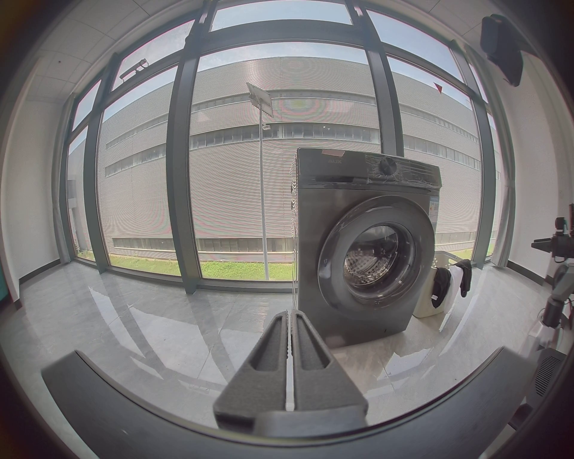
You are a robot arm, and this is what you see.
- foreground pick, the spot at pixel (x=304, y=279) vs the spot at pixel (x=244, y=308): the spot at pixel (x=304, y=279)
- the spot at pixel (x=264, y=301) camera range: 39.2 inches
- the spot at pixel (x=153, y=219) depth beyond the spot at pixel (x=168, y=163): 9.6 inches
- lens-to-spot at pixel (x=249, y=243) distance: 44.4 inches
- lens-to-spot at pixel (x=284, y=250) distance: 43.1 inches
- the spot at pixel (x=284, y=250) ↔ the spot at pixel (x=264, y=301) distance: 15.3 inches
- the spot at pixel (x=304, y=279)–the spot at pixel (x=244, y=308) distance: 25.0 inches
